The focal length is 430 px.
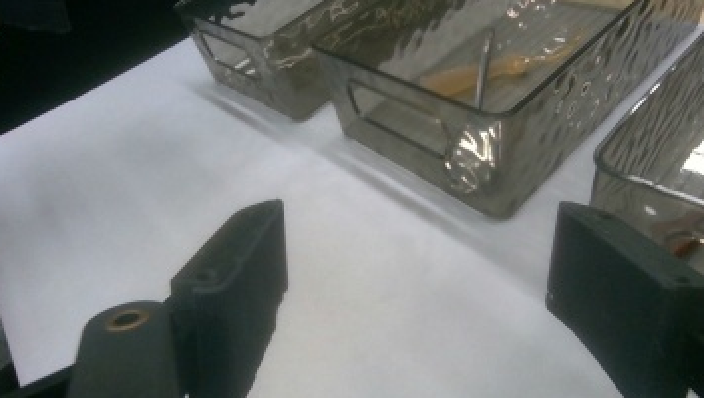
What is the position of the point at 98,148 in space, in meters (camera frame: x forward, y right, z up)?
(0.407, -0.230, 0.046)

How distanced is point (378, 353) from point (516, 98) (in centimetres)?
21.1

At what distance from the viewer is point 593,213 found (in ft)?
0.28

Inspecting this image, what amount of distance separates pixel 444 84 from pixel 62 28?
0.26 m

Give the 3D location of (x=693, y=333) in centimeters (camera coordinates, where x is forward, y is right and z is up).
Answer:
(6.3, 5.2, -2.1)

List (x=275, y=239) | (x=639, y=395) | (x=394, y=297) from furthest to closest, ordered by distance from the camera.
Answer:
(x=394, y=297) > (x=275, y=239) > (x=639, y=395)

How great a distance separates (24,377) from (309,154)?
216 mm

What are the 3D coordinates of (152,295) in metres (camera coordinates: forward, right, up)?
(0.272, -0.122, -0.059)

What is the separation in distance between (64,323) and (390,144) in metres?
0.23

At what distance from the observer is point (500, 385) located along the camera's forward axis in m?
0.19

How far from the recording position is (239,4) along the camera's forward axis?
43.7 cm

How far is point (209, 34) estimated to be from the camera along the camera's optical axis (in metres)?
0.37

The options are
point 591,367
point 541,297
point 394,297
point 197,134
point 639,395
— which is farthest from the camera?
point 197,134

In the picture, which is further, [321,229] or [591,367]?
[321,229]

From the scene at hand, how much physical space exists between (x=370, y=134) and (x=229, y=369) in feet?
0.79

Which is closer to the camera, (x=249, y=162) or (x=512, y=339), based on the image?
(x=512, y=339)

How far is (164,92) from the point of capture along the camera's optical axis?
452mm

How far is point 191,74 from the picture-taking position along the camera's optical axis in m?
0.47

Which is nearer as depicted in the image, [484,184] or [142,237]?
[484,184]

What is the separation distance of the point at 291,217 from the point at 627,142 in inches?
7.73

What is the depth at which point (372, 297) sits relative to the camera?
0.762 feet

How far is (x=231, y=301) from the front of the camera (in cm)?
6.8

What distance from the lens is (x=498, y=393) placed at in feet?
0.61
